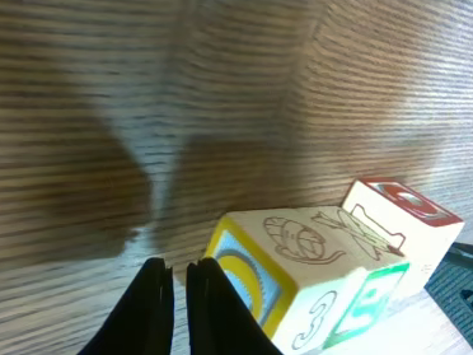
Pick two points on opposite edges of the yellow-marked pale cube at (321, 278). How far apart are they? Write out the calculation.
True size ≈ 4.8 cm
Edge pixels: (270, 210), (362, 332)
Apparent size = √((362 - 270)² + (332 - 210)²) = 153 px
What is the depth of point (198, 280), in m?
0.08
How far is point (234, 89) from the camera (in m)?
0.10
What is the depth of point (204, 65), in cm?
8.7
